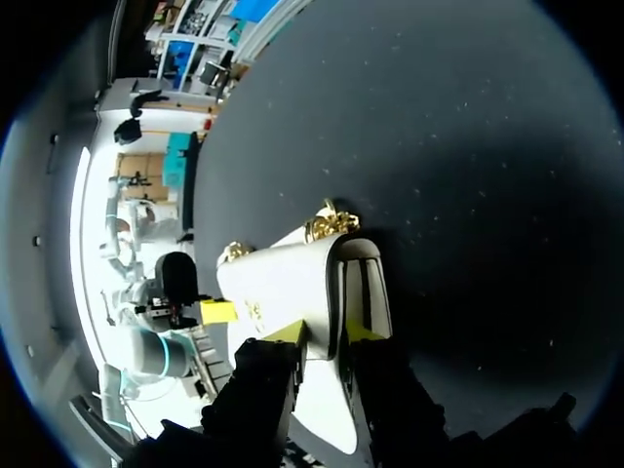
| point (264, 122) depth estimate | 22 centimetres |
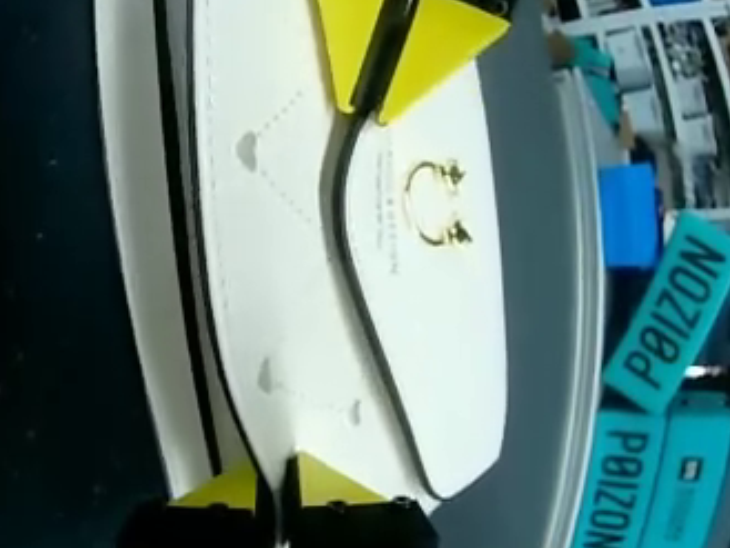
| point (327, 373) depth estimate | 11 centimetres |
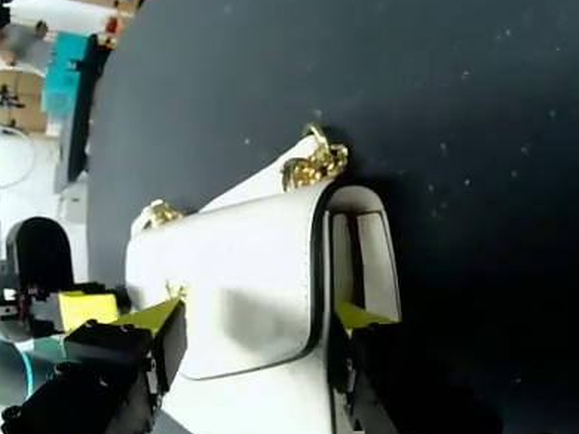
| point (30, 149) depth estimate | 191 centimetres |
